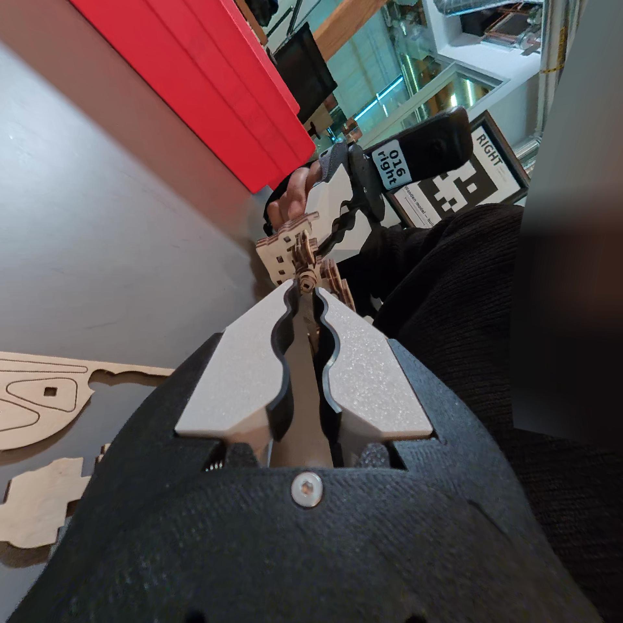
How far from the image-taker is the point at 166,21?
0.23 m

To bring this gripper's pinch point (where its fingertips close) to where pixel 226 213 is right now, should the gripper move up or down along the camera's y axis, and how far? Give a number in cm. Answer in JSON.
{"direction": "up", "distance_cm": 8.6}

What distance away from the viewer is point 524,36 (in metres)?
2.42

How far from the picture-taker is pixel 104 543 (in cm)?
4.6

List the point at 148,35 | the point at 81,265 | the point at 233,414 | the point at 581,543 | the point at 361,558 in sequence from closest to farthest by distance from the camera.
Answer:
1. the point at 361,558
2. the point at 233,414
3. the point at 81,265
4. the point at 581,543
5. the point at 148,35

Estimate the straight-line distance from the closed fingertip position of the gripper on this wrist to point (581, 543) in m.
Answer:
0.24

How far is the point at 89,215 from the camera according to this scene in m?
0.14

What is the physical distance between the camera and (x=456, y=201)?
0.76 meters

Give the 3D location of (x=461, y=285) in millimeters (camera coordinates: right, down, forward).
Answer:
(174, -31, 304)

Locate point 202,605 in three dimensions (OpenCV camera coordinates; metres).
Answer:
(-0.016, 0.042, 0.038)

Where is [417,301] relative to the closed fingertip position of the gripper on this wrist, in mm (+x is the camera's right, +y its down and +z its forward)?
(141, 1, 195)

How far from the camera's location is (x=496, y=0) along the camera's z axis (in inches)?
94.19

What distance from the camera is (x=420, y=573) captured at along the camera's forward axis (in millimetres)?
41

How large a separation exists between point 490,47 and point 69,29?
4264 mm

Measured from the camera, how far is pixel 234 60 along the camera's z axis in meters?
0.25

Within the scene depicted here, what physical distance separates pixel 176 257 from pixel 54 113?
0.338ft

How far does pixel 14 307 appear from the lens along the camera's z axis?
98mm

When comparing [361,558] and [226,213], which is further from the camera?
[226,213]

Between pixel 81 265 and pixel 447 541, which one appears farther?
pixel 81 265

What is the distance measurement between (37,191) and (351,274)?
34.7cm

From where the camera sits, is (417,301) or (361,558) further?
(417,301)

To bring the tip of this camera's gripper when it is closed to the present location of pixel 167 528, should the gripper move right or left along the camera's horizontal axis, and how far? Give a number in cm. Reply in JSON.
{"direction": "left", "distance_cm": 2.5}

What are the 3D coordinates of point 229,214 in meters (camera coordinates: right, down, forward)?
(-0.087, -0.102, 0.275)

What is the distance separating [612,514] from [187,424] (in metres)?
0.26

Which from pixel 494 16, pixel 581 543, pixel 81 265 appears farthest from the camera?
pixel 494 16

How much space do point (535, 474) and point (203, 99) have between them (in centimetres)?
45.3

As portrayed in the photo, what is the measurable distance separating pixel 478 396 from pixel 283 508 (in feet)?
0.85
